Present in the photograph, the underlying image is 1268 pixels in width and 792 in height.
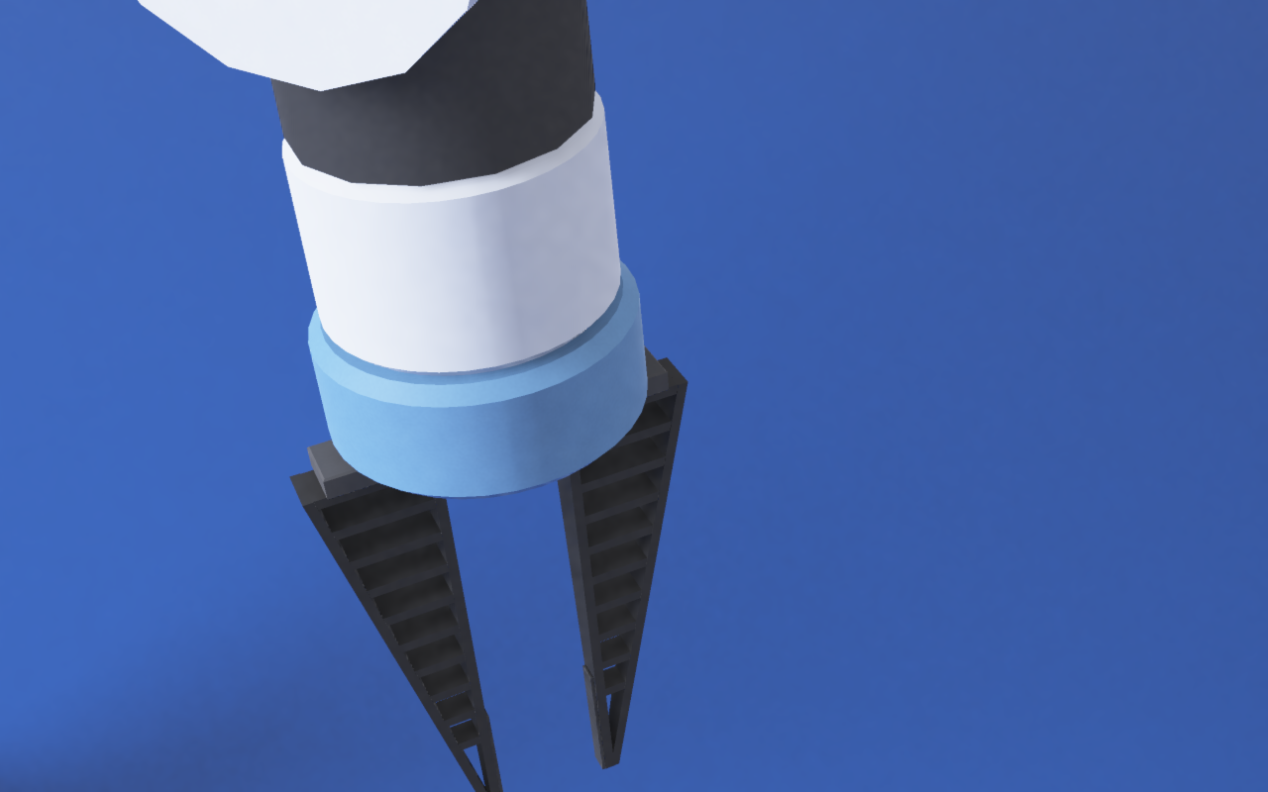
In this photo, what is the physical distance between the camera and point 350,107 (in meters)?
0.310

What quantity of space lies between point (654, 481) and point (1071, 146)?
97.5 centimetres

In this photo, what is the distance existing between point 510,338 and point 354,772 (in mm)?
520

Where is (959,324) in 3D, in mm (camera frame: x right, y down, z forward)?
(222, -49, 1116)

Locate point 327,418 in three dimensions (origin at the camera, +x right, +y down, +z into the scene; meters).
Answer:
(-0.069, 0.005, 0.370)

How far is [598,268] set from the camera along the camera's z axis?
34.7 centimetres

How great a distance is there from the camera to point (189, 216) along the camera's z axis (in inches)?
45.12

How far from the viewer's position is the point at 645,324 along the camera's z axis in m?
1.091

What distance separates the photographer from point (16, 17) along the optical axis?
1.337 meters

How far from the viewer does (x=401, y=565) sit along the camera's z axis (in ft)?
1.313

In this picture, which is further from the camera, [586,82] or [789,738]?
[789,738]

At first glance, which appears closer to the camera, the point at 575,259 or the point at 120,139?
the point at 575,259

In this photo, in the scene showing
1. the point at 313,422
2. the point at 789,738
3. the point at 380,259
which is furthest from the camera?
the point at 313,422

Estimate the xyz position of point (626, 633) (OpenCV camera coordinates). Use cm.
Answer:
(-0.2, 6.4, 44.4)

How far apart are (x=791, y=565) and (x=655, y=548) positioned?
51.8cm

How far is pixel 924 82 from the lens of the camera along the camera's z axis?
1363 mm

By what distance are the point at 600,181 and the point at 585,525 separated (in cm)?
10.4

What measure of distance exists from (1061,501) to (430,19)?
782 mm

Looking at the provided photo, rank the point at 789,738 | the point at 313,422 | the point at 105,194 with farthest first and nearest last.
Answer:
the point at 105,194 → the point at 313,422 → the point at 789,738

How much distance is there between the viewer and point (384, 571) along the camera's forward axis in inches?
15.70

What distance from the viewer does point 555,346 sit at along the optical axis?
34.5 centimetres

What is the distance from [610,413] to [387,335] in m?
0.053
